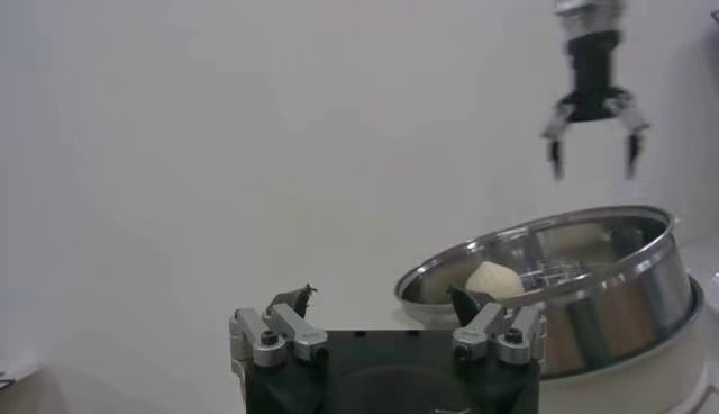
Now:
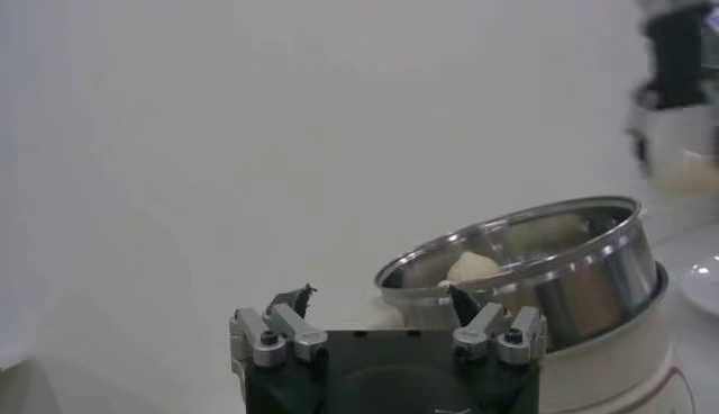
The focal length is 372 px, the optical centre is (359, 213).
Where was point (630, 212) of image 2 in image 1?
[663, 225]
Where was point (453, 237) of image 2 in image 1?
[471, 245]
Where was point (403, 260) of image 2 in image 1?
[422, 269]
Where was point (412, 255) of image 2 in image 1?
[431, 264]
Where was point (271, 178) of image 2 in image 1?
[284, 183]
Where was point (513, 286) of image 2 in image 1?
[542, 304]
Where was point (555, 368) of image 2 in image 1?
[586, 389]
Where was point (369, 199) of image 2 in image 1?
[382, 204]
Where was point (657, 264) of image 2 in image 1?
[691, 280]
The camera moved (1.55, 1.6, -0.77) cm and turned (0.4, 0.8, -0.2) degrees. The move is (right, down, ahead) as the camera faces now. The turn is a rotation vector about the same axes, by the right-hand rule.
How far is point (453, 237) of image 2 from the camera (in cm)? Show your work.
Same point in image 1: (471, 245)
Lens distortion: small
With the camera's turn undone = (471, 245) rotated by (-0.4, -0.8, 0.2) degrees = (465, 248)
Shift in x = 465 - 453 = 12 px
Pixels from centre = 465 - 359 = 106 px
Depth = (focal length * move right - pixels from centre * move ahead) / shift = (372 * 1.55 - 106 * (-0.77)) / 12 = (576.6 - (-81.62)) / 12 = 658.22 / 12 = 54.9 cm
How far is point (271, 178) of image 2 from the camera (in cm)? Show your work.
Same point in image 1: (284, 183)
Lens distortion: small
With the camera's turn undone = (284, 183) rotated by (-0.4, -0.8, 0.2) degrees = (279, 185)
Shift in x = 279 - 271 = 8 px, too small to triangulate
Depth: about 70.7 cm
